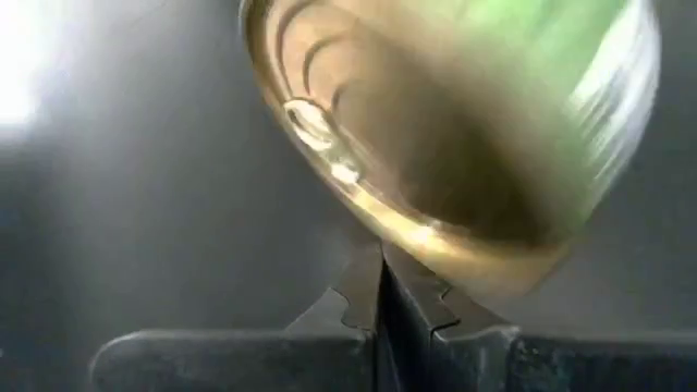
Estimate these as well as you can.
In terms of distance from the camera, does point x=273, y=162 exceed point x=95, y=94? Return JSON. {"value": false}
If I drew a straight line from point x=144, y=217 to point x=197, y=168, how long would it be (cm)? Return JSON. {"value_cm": 2.6}
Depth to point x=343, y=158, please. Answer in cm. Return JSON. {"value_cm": 12.4}
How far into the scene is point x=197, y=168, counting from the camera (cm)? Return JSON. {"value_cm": 13.3}
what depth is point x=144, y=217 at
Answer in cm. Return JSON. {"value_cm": 12.8}
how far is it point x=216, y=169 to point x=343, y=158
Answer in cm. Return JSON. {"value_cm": 4.9}
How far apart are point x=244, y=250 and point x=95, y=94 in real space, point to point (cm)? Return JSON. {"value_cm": 10.2}
